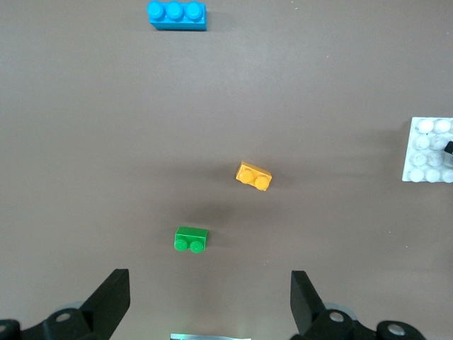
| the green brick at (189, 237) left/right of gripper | left |
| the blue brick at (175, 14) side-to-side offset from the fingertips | left: 3.0 inches |
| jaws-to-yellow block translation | right: 2.1 inches, then up: 1.1 inches, then forward: 13.6 inches |
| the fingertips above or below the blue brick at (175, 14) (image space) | below |
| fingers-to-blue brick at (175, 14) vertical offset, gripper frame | up: 11.6 inches |
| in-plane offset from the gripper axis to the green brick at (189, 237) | left: 2.7 inches, then down: 4.0 inches |
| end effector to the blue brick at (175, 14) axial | 12.0 inches |
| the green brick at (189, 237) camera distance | 21.6 inches |
